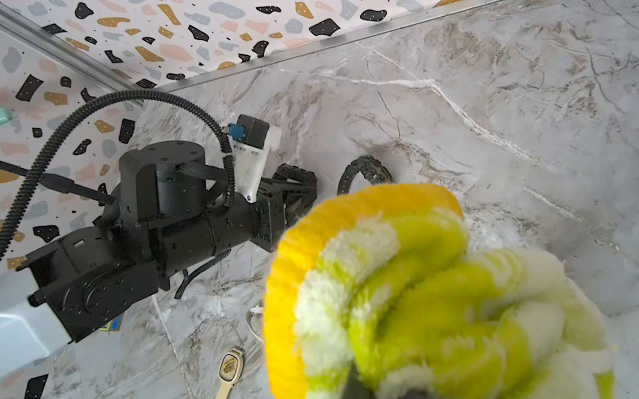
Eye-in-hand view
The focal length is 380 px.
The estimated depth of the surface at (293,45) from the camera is 74.3 centimeters.
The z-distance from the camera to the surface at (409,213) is 9.3 centimeters.
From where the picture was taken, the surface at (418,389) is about 7.7 centimeters away.
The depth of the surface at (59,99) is 86.8 centimeters.
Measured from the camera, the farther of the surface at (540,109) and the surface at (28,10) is the surface at (28,10).
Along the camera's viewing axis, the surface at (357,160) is 50.7 centimeters out.
